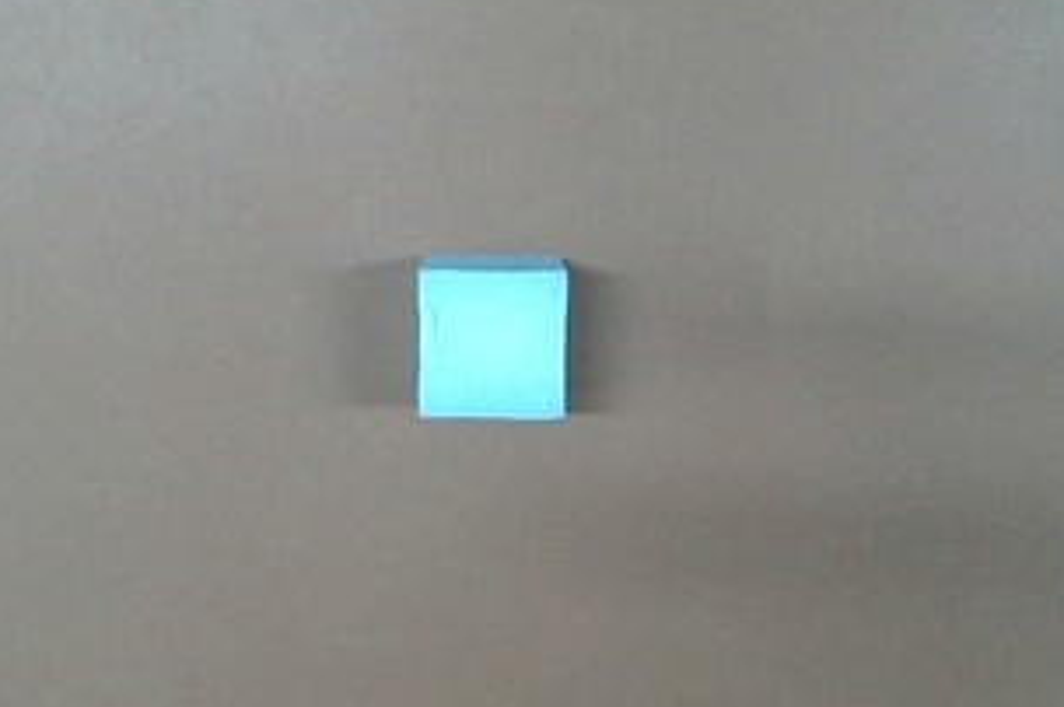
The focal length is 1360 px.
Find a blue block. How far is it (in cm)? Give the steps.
Location: (495, 309)
Edge pixels: (493, 257), (493, 418)
Size in the image = 418 − 257 = 161 px
Actual size ≈ 6.5 cm
Distance = focal length × actual size / size in the image = 1360 × 6.5 / 161 = 54.9 cm
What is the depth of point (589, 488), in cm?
61.3
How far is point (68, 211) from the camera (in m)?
0.60
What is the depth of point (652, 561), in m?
0.62
